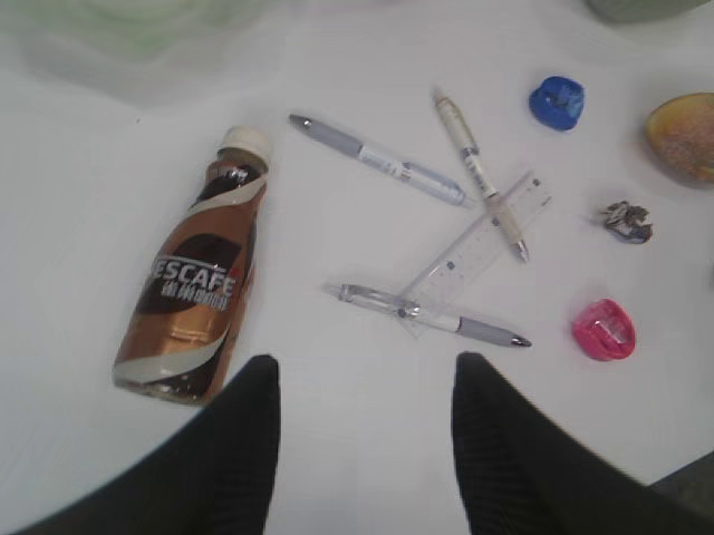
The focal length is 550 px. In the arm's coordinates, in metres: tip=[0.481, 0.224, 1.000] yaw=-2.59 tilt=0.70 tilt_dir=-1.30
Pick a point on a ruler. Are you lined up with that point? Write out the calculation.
Ruler: pixel (479, 250)
Where the gripper would land if it went straight down: (274, 410)
Error right in the image ~ 0.137 m
Error up in the image ~ 0.110 m
Image right, in the arm's axes = (cos(yaw), sin(yaw)) = (cos(-2.59), sin(-2.59)) = (-0.852, -0.524)
Image up, in the arm's axes = (-sin(yaw), cos(yaw)) = (0.524, -0.852)
Move = error right * image right + error up * image up = 0.137 * (-0.852, -0.524) + 0.110 * (0.524, -0.852) = (-0.059, -0.166) m
Goal = tip + move = (0.481, 0.224) + (-0.059, -0.166) = (0.422, 0.058) m
Length of the move = sqrt((-0.059)**2 + (-0.166)**2) = 0.176 m
Lined up (within 0.02 m)? 0.176 >= 0.02, so no
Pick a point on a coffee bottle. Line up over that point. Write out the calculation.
Coffee bottle: pixel (195, 295)
Where the gripper would land if it went straight down: (274, 410)
Error right in the image ~ -0.050 m
Error up in the image ~ 0.056 m
Image right, in the arm's axes = (cos(yaw), sin(yaw)) = (cos(-2.59), sin(-2.59)) = (-0.852, -0.524)
Image up, in the arm's axes = (-sin(yaw), cos(yaw)) = (0.524, -0.852)
Move = error right * image right + error up * image up = -0.050 * (-0.852, -0.524) + 0.056 * (0.524, -0.852) = (0.072, -0.022) m
Goal = tip + move = (0.481, 0.224) + (0.072, -0.022) = (0.553, 0.202) m
Length of the move = sqrt(0.072**2 + (-0.022)**2) = 0.075 m
Already lined up (within 0.02 m)? 0.075 >= 0.02, so no
